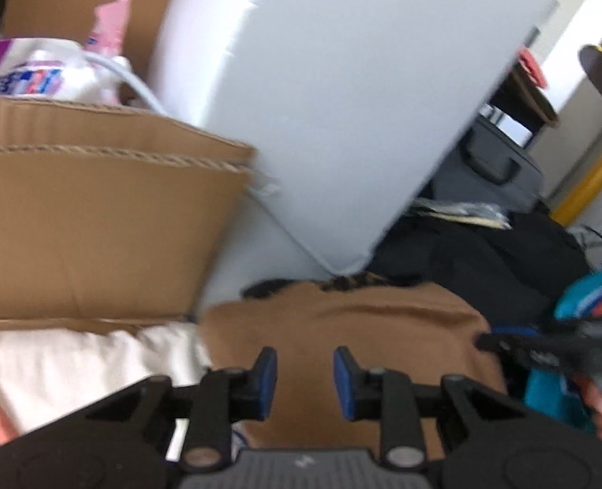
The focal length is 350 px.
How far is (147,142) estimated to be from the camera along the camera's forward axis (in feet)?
0.616

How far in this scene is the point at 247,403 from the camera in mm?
88

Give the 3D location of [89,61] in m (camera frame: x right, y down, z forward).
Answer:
(-0.146, -0.130, 0.182)

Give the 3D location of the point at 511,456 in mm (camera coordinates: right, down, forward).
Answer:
(41, 40, 48)

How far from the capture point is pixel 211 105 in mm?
195

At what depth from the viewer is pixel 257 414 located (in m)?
0.089

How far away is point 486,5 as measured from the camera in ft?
0.590

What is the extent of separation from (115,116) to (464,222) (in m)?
0.494

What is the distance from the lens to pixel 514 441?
52 millimetres

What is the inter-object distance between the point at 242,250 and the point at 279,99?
139mm

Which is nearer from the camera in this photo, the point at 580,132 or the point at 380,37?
the point at 380,37

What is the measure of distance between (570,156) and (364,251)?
218.0 cm

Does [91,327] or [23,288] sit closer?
[23,288]

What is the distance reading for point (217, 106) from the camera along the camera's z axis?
19.6cm

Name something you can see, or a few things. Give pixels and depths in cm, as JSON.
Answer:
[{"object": "cream bedding", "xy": [51, 365], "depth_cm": 22.1}, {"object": "cardboard box", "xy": [74, 224], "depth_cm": 17.8}, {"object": "brown garment", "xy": [345, 318], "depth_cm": 25.4}, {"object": "white wall panel", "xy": [355, 84], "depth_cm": 21.3}]

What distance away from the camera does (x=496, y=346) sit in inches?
10.23

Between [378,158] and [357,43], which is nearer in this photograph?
[357,43]

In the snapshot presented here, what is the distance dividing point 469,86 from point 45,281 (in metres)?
0.376
